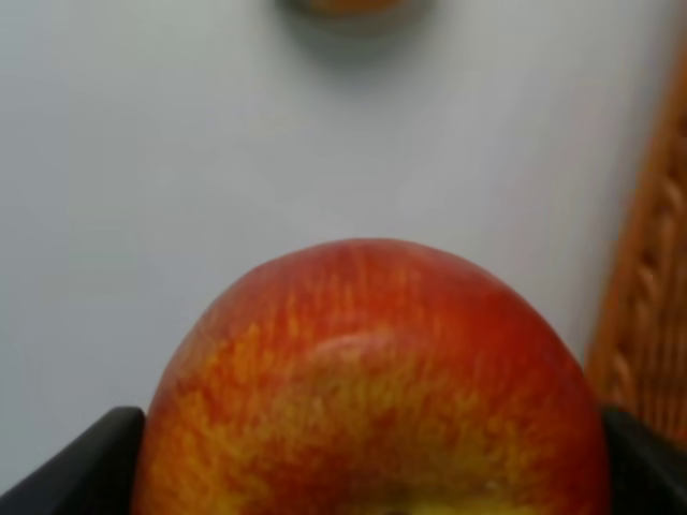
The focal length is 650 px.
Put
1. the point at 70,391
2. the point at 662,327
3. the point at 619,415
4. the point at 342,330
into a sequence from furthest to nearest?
1. the point at 70,391
2. the point at 662,327
3. the point at 619,415
4. the point at 342,330

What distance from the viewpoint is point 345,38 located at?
0.767 ft

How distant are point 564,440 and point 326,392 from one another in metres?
0.034

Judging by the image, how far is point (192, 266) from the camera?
0.821 ft

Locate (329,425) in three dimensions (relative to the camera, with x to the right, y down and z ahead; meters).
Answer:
(-0.002, 0.022, 0.085)

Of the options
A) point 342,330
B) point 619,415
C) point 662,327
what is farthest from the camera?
point 662,327

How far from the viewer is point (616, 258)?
0.799 feet

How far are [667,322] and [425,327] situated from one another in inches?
6.89

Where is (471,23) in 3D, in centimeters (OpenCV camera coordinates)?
(4.4, -8.3, 23.2)

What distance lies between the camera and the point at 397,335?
8.8cm

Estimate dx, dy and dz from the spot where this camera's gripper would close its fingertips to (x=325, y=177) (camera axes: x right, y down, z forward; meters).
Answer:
(-0.010, -0.060, 0.123)

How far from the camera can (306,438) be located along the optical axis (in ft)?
0.278

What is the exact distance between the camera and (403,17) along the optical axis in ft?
0.762

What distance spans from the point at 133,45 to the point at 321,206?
88 mm

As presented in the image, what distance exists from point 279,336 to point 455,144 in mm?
167

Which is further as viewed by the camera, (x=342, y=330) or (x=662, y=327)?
(x=662, y=327)

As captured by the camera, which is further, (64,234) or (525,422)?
(64,234)

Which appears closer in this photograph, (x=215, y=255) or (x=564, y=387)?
(x=564, y=387)

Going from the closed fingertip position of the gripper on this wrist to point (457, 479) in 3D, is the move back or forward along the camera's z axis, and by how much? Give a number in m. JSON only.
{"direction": "back", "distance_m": 0.032}

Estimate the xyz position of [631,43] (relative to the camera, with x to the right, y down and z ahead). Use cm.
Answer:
(10.0, -7.6, 23.2)

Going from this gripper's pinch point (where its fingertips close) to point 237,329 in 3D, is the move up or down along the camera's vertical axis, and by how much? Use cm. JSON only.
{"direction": "up", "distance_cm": 2.0}

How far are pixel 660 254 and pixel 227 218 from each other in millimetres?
155

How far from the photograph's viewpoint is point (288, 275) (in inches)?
3.94

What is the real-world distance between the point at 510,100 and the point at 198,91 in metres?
0.113

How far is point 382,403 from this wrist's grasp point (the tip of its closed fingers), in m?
0.036

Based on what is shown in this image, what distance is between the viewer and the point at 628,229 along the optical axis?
23.6 cm

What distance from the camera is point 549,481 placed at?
0.294ft
